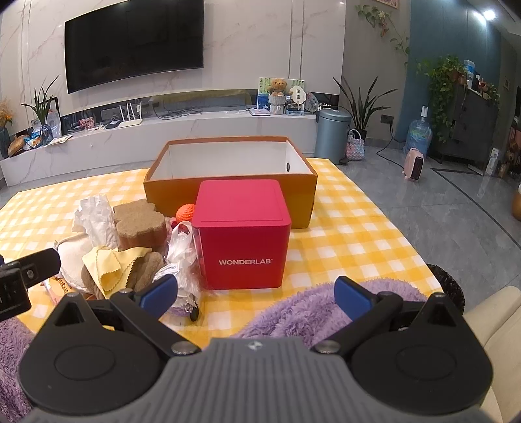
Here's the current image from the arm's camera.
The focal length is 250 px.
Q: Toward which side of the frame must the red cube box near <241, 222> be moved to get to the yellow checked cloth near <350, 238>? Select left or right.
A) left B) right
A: B
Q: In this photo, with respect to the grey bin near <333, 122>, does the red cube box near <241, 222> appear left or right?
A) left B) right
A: A
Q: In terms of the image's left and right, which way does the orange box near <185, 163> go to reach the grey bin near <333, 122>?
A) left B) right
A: B
